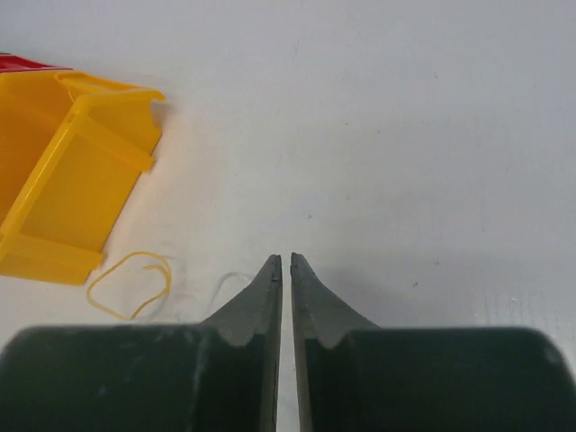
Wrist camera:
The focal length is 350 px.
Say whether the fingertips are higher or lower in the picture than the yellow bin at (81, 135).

In the picture, the fingertips appear lower than the yellow bin at (81, 135).

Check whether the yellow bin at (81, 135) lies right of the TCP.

no

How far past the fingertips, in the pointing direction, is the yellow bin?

0.11m or so.

